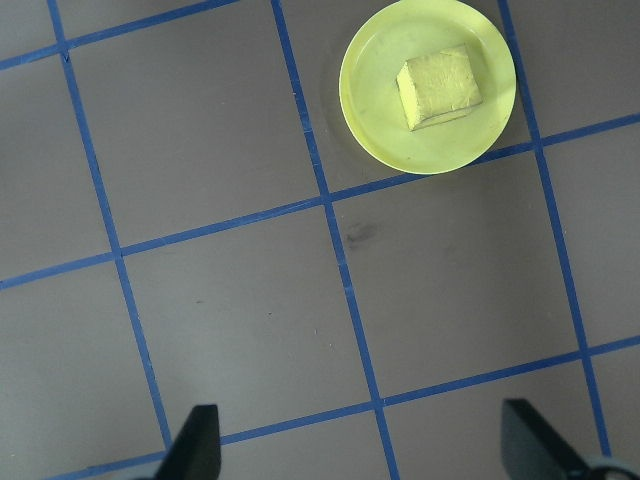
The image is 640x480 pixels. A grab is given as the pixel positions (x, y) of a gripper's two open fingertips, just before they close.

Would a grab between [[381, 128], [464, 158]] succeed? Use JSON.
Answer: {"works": false, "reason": "slips"}

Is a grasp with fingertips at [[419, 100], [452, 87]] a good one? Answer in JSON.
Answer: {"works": false, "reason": "too_narrow"}

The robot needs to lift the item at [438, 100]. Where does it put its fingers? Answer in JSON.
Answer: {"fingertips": [[394, 112], [477, 76]]}

